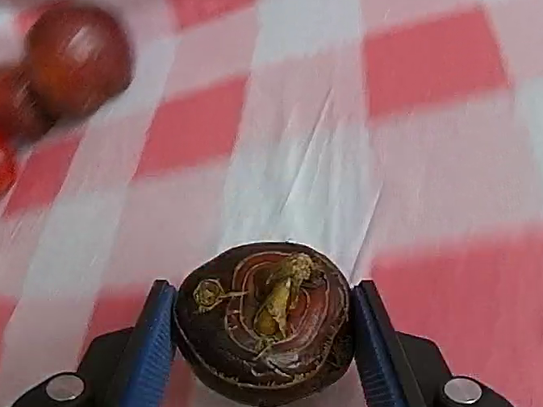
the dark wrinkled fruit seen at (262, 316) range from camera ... 10.7 centimetres
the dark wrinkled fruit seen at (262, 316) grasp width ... 4.0 centimetres
